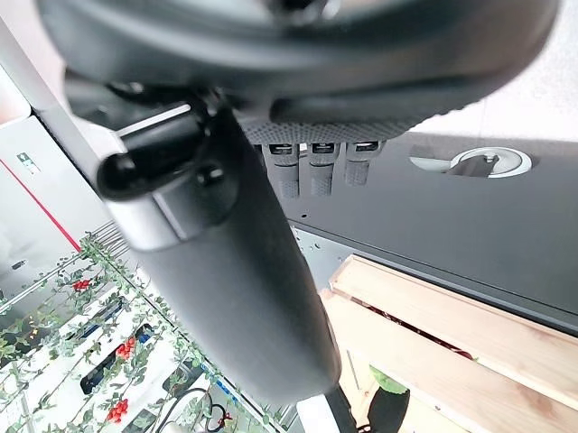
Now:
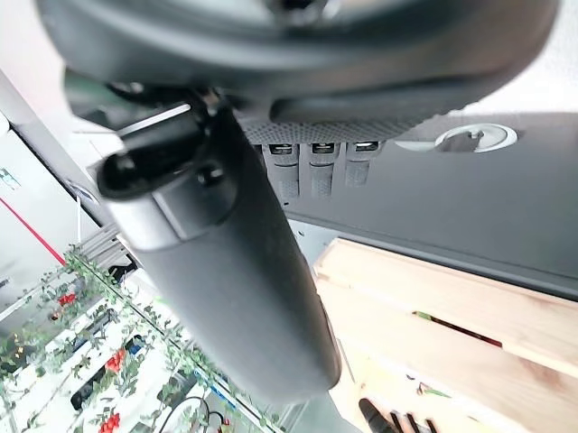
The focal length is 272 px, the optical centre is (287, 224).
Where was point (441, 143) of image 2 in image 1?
[456, 165]
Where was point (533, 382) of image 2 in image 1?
[528, 409]
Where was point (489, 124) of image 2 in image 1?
[505, 148]
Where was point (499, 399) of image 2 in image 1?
[496, 421]
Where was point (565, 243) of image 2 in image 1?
[570, 278]
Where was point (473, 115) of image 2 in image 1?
[490, 138]
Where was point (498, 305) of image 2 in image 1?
[501, 333]
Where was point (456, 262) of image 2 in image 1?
[465, 288]
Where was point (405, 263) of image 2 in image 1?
[415, 285]
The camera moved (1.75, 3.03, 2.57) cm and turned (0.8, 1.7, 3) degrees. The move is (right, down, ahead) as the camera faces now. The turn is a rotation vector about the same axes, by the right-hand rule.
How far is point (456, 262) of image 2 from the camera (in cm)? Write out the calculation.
Match in image 1: (465, 288)
Lens distortion: small
Without the rotation = (465, 288) rotated by (-0.8, -1.7, -3) degrees = (457, 282)
Shift in y = 282 - 262 = 20 px
Pixels from centre = 282 - 224 = 58 px
Depth = (focal length * move down - pixels from centre * move ahead) / shift = (272 * 3.03 - 58 * 2.57) / 20 = (824.16 - 149.06) / 20 = 675.1 / 20 = 33.8 cm
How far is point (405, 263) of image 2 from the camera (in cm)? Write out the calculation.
Match in image 1: (415, 285)
Lens distortion: small
Without the rotation = (415, 285) rotated by (-0.8, -1.7, -3) degrees = (409, 282)
Shift in y = 282 - 263 = 19 px
Pixels from centre = 282 - 224 = 58 px
Depth = (focal length * move down - pixels from centre * move ahead) / shift = (272 * 3.03 - 58 * 2.57) / 19 = (824.16 - 149.06) / 19 = 675.1 / 19 = 35.5 cm
